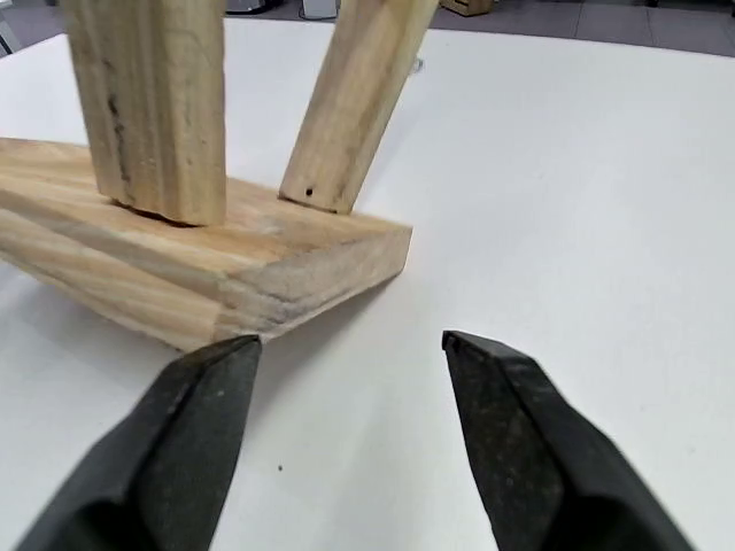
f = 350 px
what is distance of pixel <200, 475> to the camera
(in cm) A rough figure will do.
7 centimetres
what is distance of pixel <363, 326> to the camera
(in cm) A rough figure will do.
18 centimetres
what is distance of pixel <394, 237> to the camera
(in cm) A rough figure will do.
17 centimetres
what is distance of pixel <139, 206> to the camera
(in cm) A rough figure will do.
13 centimetres
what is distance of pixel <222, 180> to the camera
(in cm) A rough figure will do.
13 centimetres
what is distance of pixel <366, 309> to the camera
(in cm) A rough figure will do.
19 centimetres
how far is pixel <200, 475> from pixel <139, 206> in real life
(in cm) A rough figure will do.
11 centimetres
